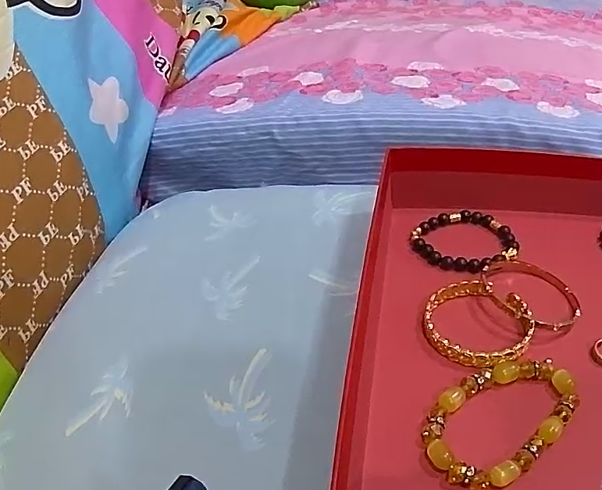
Prompt: Need to know if point <464, 316> is further from the camera than point <16, 249>.
(A) No (B) Yes
Response: (A) No

Prompt: is the camera less than 10 cm away from point <180, 385>
(A) No (B) Yes
Response: (A) No

Prompt: Please tell me the depth of point <23, 363> as seen from the camera.
(A) 16.3 cm (B) 29.5 cm
Response: (B) 29.5 cm

Prompt: Distance of point <437, 164> from the lens?
(A) 119.6 cm (B) 31.5 cm (C) 61.3 cm
Response: (B) 31.5 cm

